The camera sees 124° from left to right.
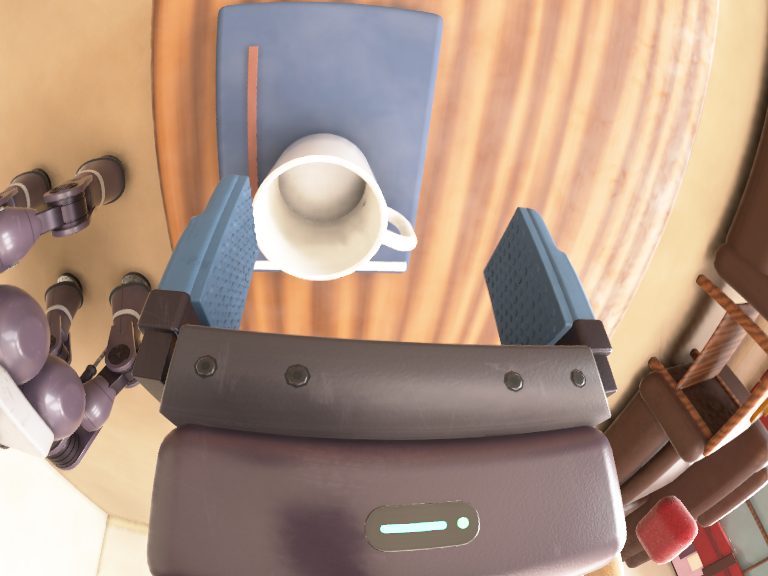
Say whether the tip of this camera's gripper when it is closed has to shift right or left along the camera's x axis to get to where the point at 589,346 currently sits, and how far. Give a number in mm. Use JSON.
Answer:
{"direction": "right", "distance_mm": 56}

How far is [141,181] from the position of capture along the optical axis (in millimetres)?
683

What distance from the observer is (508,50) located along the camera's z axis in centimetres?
27.2

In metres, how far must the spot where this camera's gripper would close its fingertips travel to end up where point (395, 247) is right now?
0.13

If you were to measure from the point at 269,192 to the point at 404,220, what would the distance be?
113mm

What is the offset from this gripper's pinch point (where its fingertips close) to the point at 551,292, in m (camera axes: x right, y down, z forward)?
(0.051, 0.024, -0.031)

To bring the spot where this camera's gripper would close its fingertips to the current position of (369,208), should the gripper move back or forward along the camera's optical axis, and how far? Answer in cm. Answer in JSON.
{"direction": "forward", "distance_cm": 14.7}

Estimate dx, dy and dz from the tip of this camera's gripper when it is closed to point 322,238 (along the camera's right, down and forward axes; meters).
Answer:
(-0.051, -0.019, 0.163)

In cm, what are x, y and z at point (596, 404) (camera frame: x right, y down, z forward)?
(4.8, 2.6, 6.7)

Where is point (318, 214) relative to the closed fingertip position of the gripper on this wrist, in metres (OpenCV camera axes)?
(-0.059, -0.045, 0.185)

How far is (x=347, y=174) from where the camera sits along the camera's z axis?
296 millimetres

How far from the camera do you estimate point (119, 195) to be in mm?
630

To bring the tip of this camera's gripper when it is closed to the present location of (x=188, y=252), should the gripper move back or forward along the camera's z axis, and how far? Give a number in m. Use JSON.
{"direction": "back", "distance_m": 0.047}

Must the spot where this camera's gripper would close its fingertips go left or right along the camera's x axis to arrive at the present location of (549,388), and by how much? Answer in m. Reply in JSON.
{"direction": "right", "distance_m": 0.036}

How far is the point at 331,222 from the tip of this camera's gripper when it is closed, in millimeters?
197

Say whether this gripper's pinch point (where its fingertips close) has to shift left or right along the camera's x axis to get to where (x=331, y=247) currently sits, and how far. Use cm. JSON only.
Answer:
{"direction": "left", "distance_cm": 4.1}

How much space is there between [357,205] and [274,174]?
0.12 metres

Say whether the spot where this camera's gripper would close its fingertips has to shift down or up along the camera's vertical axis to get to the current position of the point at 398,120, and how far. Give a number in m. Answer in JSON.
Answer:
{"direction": "up", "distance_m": 0.121}

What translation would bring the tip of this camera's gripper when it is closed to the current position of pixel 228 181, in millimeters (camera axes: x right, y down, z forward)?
(-49, -12, -26)

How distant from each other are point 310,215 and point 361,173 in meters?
0.12
